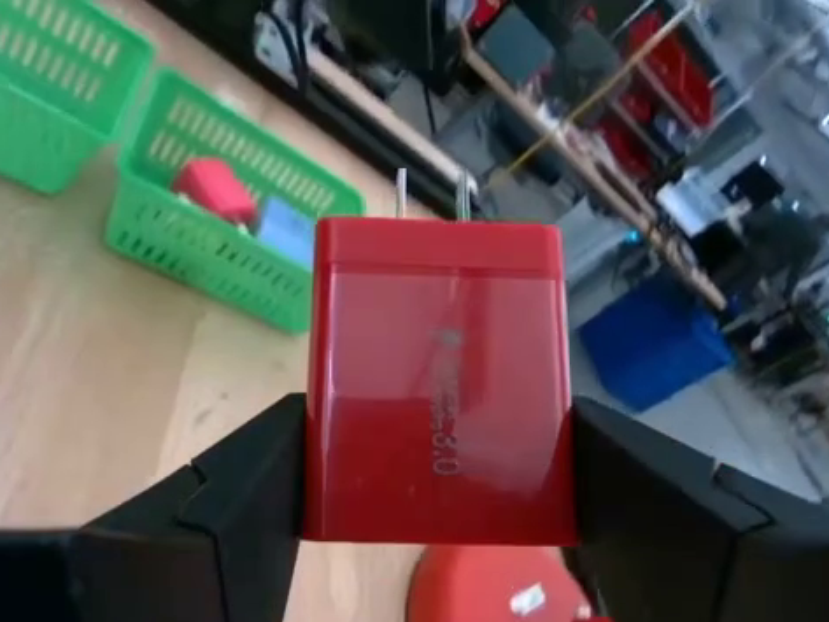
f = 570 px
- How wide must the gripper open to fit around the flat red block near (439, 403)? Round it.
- 0.04 m
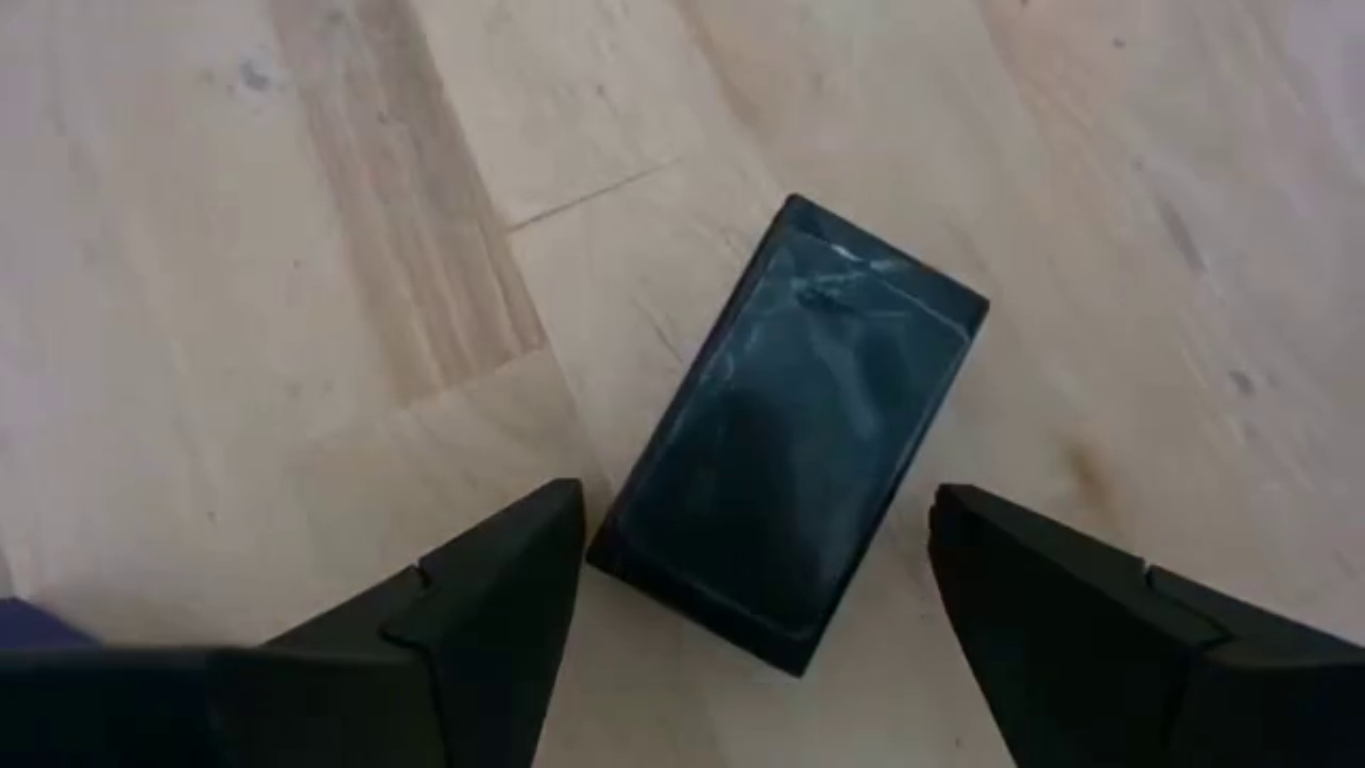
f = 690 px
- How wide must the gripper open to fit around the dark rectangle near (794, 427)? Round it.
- 0.03 m
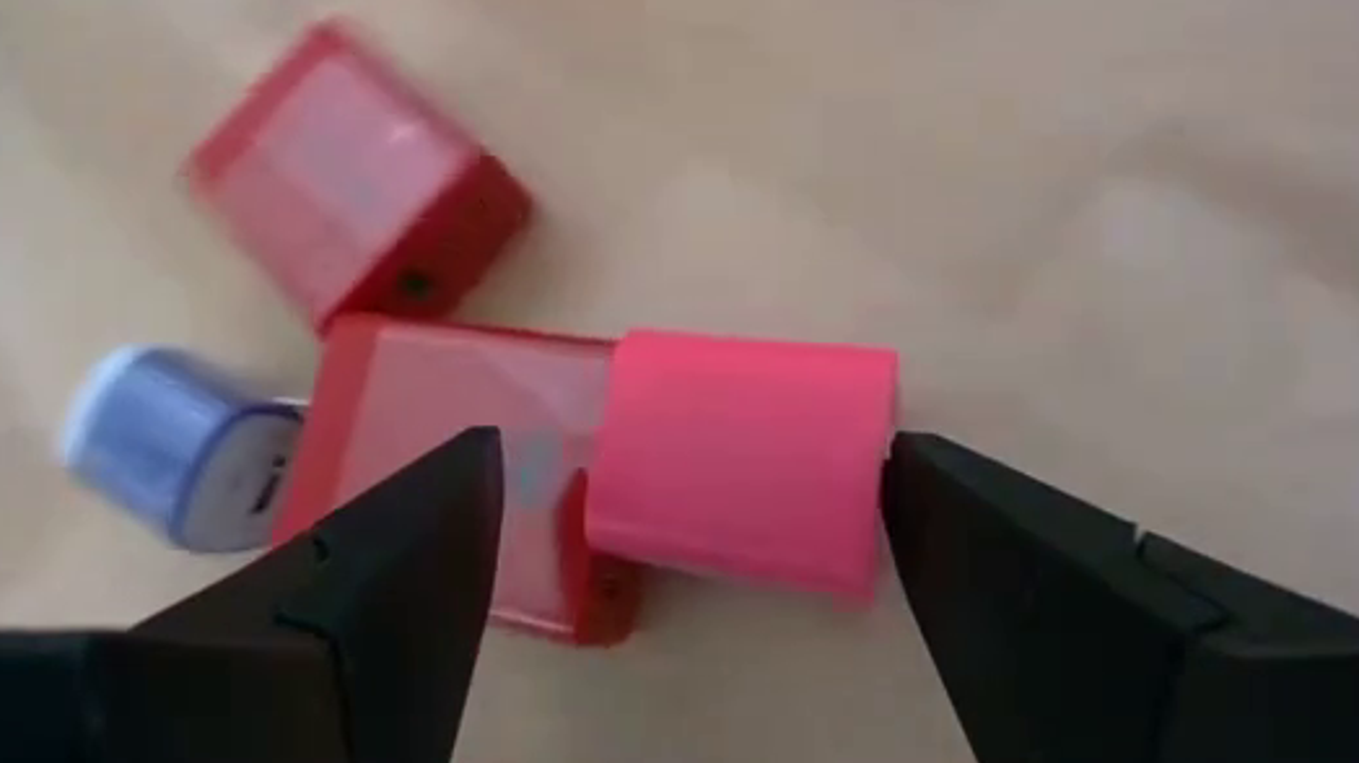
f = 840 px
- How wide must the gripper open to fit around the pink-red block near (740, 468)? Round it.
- 0.04 m
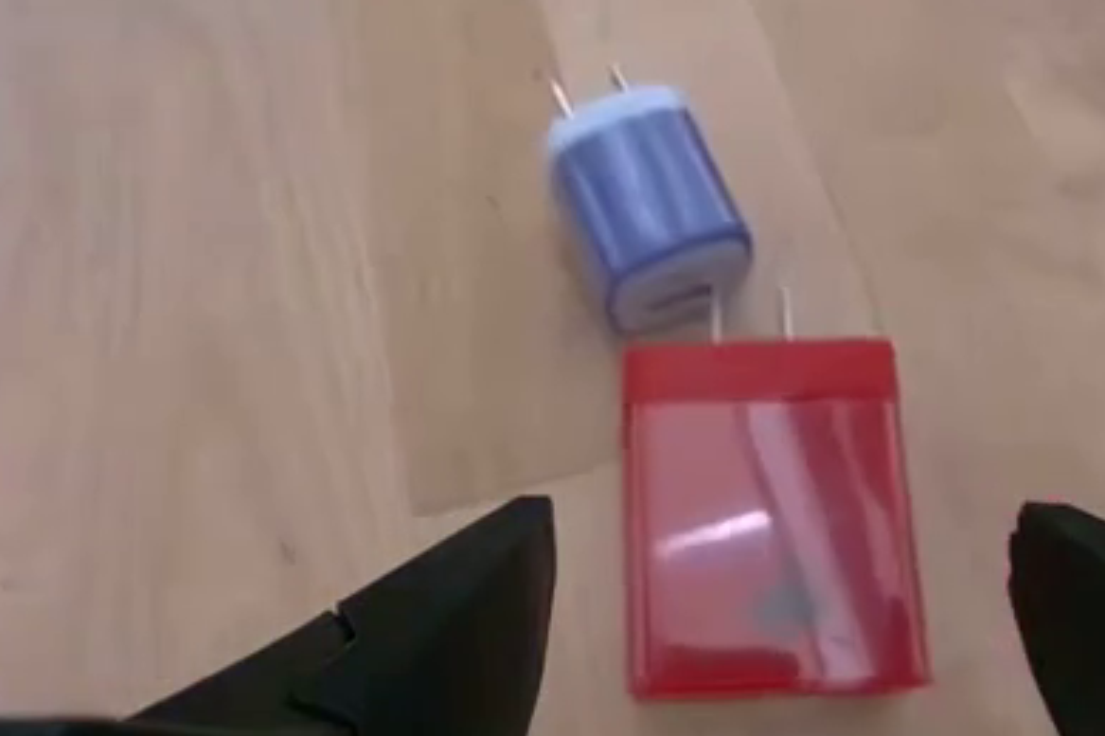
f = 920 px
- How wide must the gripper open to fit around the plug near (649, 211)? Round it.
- 0.03 m
